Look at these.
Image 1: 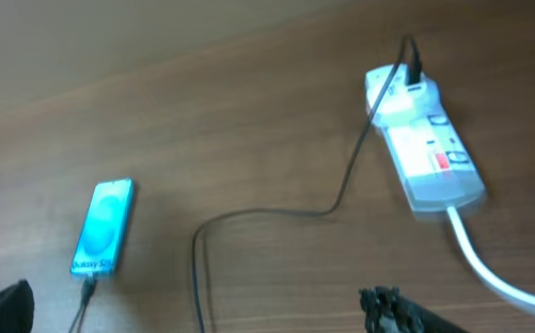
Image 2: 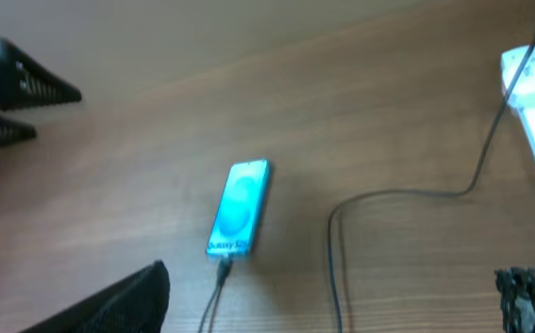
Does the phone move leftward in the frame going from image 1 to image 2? No.
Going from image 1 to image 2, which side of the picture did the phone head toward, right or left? Right.
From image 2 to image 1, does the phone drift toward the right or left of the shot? Left.
